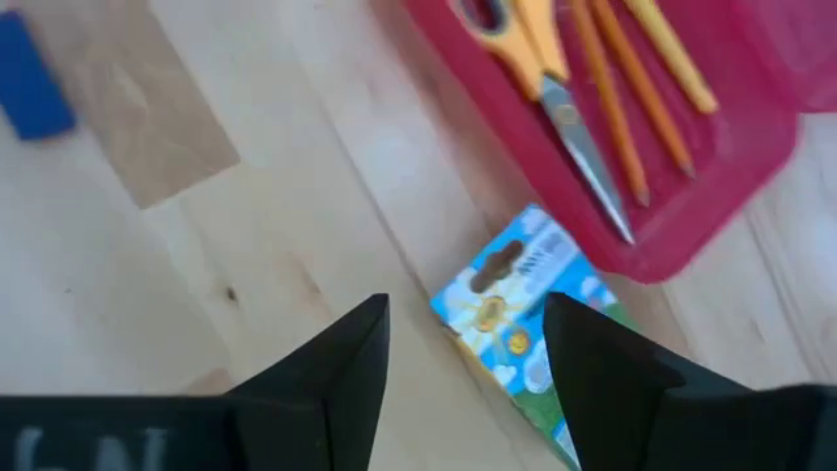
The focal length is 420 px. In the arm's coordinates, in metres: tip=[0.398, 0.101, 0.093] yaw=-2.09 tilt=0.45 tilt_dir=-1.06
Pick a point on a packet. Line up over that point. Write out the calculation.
Packet: pixel (523, 329)
Going straight down, the gripper lands at: (390, 279)
Offset right in the picture ≈ 0.057 m
Offset up in the picture ≈ -0.021 m
Picture right, in the arm's axes = (cos(yaw), sin(yaw)) = (cos(-2.09), sin(-2.09)) = (-0.496, -0.868)
Picture up, in the arm's axes = (-sin(yaw), cos(yaw)) = (0.868, -0.496)
Move = offset right · picture right + offset up · picture up = 0.057 · (-0.496, -0.868) + (-0.021) · (0.868, -0.496) = (-0.046, -0.039) m
New position = tip + move = (0.398, 0.101) + (-0.046, -0.039) = (0.352, 0.062) m
Length of the move = √((-0.046)² + (-0.039)²) = 0.060 m
Already lined up (within 0.02 m)? 0.060 ≥ 0.02, so no
